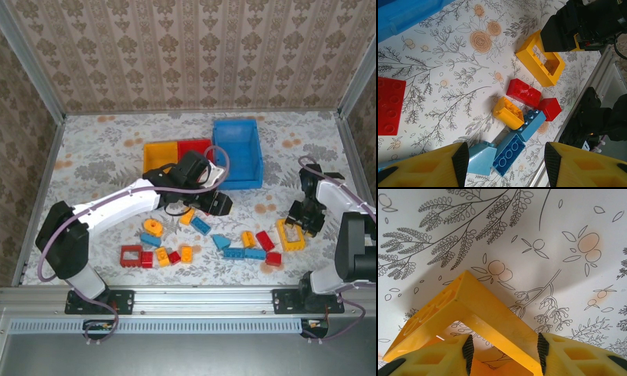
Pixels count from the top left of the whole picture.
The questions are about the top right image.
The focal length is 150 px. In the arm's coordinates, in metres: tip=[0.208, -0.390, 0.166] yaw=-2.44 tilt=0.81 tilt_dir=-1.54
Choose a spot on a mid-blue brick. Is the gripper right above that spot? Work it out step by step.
Mid-blue brick: pixel (534, 121)
Going straight down, the gripper lands at: (449, 131)
Gap right in the image: about 0.137 m
Gap up in the image: about 0.011 m
Image right, in the arm's axes = (cos(yaw), sin(yaw)) = (cos(-2.44), sin(-2.44)) = (-0.764, -0.645)
Image up, in the arm's axes = (-sin(yaw), cos(yaw)) = (0.645, -0.764)
Move = gap right * image right + gap up * image up = 0.137 * (-0.764, -0.645) + 0.011 * (0.645, -0.764) = (-0.098, -0.097) m
Goal = tip + move = (0.208, -0.390) + (-0.098, -0.097) = (0.110, -0.487) m
Distance to move = sqrt((-0.098)^2 + (-0.097)^2) = 0.138 m
Lined up (within 0.02 m)? 0.138 >= 0.02, so no
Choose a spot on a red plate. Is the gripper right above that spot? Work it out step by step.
Red plate: pixel (389, 105)
Going straight down, the gripper lands at: (449, 131)
Gap right in the image: about -0.071 m
Gap up in the image: about 0.034 m
Image right, in the arm's axes = (cos(yaw), sin(yaw)) = (cos(-2.44), sin(-2.44)) = (-0.764, -0.645)
Image up, in the arm's axes = (-sin(yaw), cos(yaw)) = (0.645, -0.764)
Move = gap right * image right + gap up * image up = -0.071 * (-0.764, -0.645) + 0.034 * (0.645, -0.764) = (0.076, 0.020) m
Goal = tip + move = (0.208, -0.390) + (0.076, 0.020) = (0.284, -0.370) m
Distance to move = sqrt(0.076^2 + 0.020^2) = 0.079 m
Lined up (within 0.02 m)? 0.079 >= 0.02, so no
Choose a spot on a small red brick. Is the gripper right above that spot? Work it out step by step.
Small red brick: pixel (550, 108)
Going straight down, the gripper lands at: (449, 131)
Gap right in the image: about 0.179 m
Gap up in the image: about 0.035 m
Image right, in the arm's axes = (cos(yaw), sin(yaw)) = (cos(-2.44), sin(-2.44)) = (-0.764, -0.645)
Image up, in the arm's axes = (-sin(yaw), cos(yaw)) = (0.645, -0.764)
Move = gap right * image right + gap up * image up = 0.179 * (-0.764, -0.645) + 0.035 * (0.645, -0.764) = (-0.114, -0.142) m
Goal = tip + move = (0.208, -0.390) + (-0.114, -0.142) = (0.094, -0.532) m
Distance to move = sqrt((-0.114)^2 + (-0.142)^2) = 0.182 m
Lined up (within 0.02 m)? 0.182 >= 0.02, so no
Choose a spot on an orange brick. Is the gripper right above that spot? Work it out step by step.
Orange brick: pixel (508, 113)
Going straight down, the gripper lands at: (449, 131)
Gap right in the image: about 0.079 m
Gap up in the image: about 0.025 m
Image right, in the arm's axes = (cos(yaw), sin(yaw)) = (cos(-2.44), sin(-2.44)) = (-0.764, -0.645)
Image up, in the arm's axes = (-sin(yaw), cos(yaw)) = (0.645, -0.764)
Move = gap right * image right + gap up * image up = 0.079 * (-0.764, -0.645) + 0.025 * (0.645, -0.764) = (-0.044, -0.070) m
Goal = tip + move = (0.208, -0.390) + (-0.044, -0.070) = (0.164, -0.460) m
Distance to move = sqrt((-0.044)^2 + (-0.070)^2) = 0.083 m
Lined up (within 0.02 m)? 0.083 >= 0.02, so no
